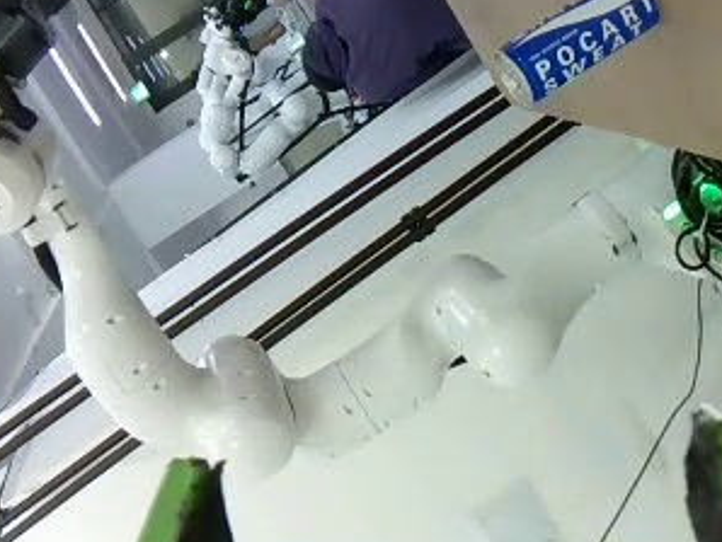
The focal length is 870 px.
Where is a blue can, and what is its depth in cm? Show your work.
Location: (582, 39)
Edge pixels: (560, 12), (594, 64)
Span in pixels = sqrt((594 - 560)^2 + (64 - 12)^2) = 62 px
True span ≈ 4.9 cm
Depth = focal length * true span / span in pixels = 870 * 4.9 / 62 = 68.8 cm
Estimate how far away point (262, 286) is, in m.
1.781
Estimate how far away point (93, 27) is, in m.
6.701
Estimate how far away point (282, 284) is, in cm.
177.7
